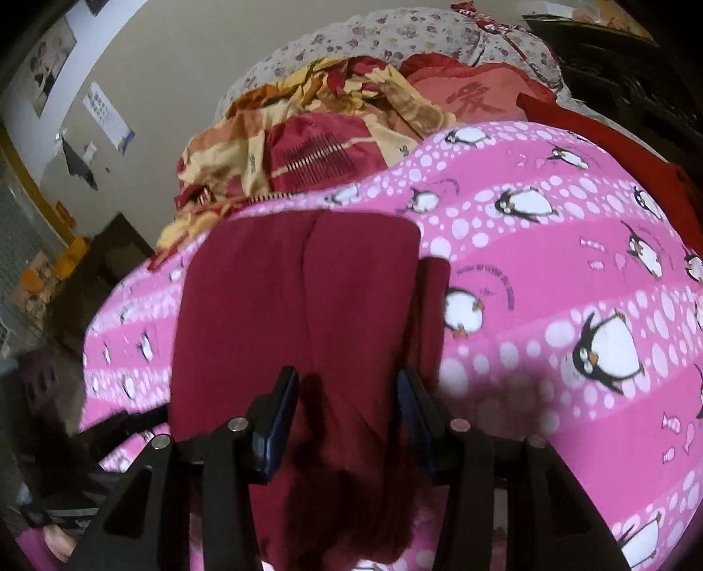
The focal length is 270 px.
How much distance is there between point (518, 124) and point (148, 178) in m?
1.651

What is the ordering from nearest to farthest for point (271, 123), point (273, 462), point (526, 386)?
1. point (273, 462)
2. point (526, 386)
3. point (271, 123)

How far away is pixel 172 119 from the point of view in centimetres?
84.8

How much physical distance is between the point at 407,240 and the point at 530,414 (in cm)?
12.6

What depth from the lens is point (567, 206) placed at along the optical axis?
0.501 ft

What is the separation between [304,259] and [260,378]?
0.077 m

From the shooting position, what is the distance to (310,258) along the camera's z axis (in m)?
0.165

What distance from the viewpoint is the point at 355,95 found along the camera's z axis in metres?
0.473

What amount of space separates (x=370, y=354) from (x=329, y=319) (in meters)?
0.031

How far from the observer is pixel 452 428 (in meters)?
0.072

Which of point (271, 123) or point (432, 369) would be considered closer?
point (432, 369)

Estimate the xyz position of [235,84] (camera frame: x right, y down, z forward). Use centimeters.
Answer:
(-35.5, -69.6, 59.4)

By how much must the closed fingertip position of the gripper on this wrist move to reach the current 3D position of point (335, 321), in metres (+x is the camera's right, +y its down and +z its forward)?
(-0.008, -0.026, 0.017)

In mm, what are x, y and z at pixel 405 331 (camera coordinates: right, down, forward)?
(31, 16, 142)

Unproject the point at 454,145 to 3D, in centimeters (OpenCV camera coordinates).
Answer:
(12.2, -17.9, 25.2)

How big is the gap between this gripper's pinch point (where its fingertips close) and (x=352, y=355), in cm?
1.1

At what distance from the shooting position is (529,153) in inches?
7.89

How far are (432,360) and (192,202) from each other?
0.601 m

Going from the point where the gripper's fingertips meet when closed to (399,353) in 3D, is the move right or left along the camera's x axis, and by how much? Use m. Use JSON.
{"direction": "right", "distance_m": 0.026}

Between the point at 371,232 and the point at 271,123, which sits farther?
the point at 271,123

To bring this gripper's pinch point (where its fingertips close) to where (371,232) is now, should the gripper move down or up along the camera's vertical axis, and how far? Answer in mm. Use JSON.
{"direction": "up", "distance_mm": 79}

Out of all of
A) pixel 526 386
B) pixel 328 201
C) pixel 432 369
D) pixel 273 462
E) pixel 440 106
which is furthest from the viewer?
pixel 440 106

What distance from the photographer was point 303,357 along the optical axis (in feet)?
0.472

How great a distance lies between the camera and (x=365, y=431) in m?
0.118

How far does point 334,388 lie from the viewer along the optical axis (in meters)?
0.129

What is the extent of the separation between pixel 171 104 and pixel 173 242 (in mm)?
977

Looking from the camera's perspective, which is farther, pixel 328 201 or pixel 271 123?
pixel 271 123
